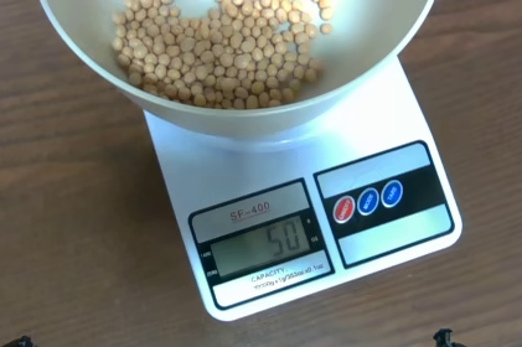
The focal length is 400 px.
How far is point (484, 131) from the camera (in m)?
0.250
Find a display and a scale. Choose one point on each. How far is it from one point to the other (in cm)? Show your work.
Display: pixel (269, 243), depth ≈ 22.0 cm
Scale: pixel (311, 206), depth ≈ 22.2 cm
Offset across the image ≈ 3.1 cm
Depth offset = 22.2 - 22.0 = 0.2 cm
Straight-line distance = √(offset across the image² + depth offset²) = √(3.1² + 0.2²) = 3.1 cm
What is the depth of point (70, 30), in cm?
15.6
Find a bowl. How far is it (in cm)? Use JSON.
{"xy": [375, 24], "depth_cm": 20.3}
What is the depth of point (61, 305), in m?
0.231
